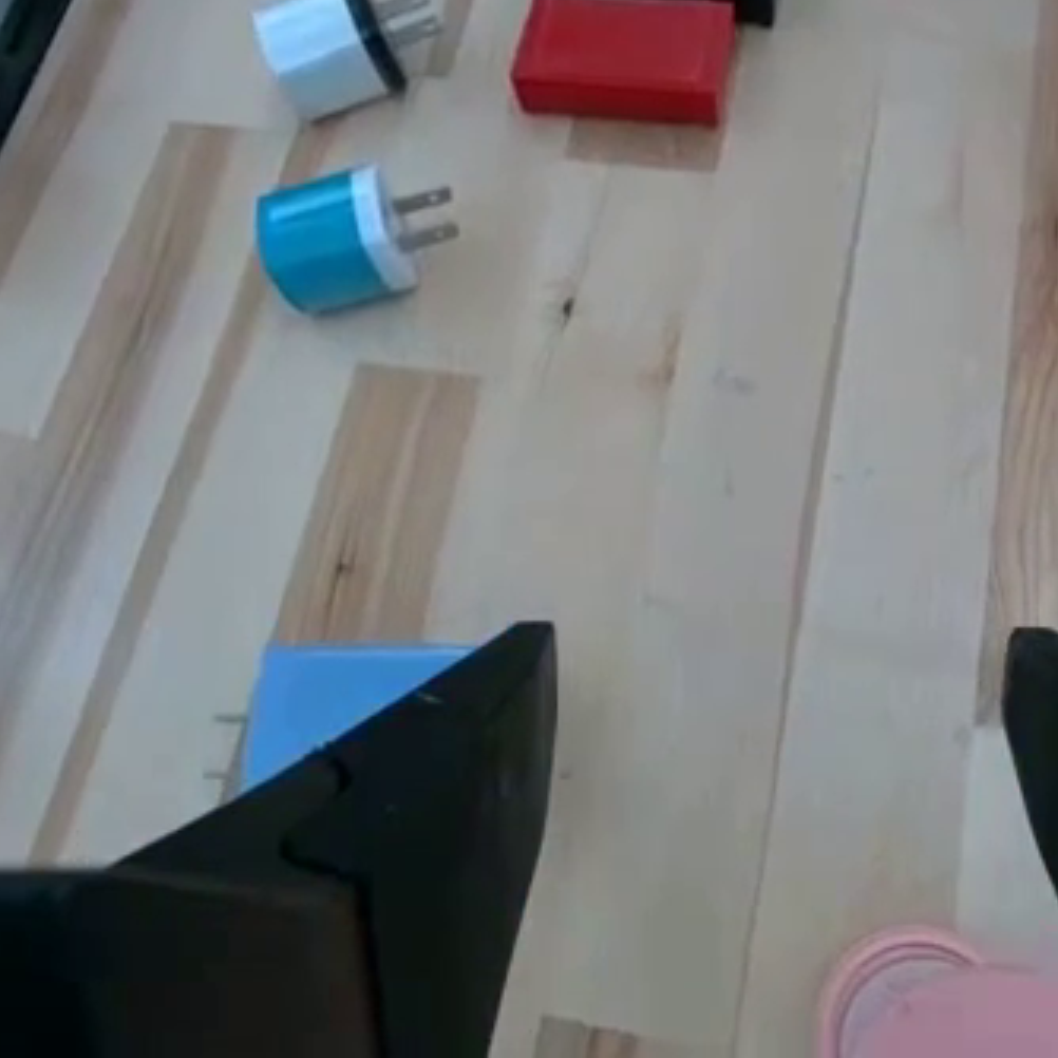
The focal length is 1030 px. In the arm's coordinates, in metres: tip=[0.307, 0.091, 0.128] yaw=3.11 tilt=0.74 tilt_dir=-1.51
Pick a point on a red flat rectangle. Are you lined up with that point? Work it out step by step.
Red flat rectangle: at (622, 58)
Where the gripper would land if lowered vertically: (780, 799)
Gap right in the image ≈ -0.040 m
Gap up in the image ≈ 0.206 m
Image right, in the arm's axes = (cos(yaw), sin(yaw)) = (cos(3.11), sin(3.11)) = (-1.000, 0.032)
Image up, in the arm's axes = (-sin(yaw), cos(yaw)) = (-0.032, -1.000)
Move = gap right × image right + gap up × image up = -0.040 × (-1.000, 0.032) + 0.206 × (-0.032, -1.000) = (0.033, -0.207) m
Goal = tip + move = (0.307, 0.091) + (0.033, -0.207) = (0.340, -0.116) m
Length of the move = √(0.033² + (-0.207)²) = 0.210 m
Lined up (within 0.02 m)? 0.210 ≥ 0.02, so no
